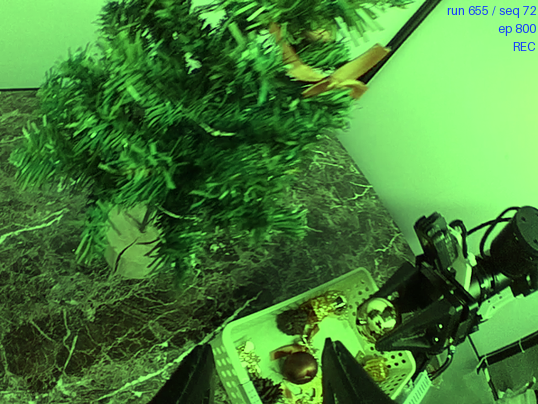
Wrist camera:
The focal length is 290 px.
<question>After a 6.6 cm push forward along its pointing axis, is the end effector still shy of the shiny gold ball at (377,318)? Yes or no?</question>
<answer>yes</answer>
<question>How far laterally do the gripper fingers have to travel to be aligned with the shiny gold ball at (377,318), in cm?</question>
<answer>right by 10.7 cm</answer>
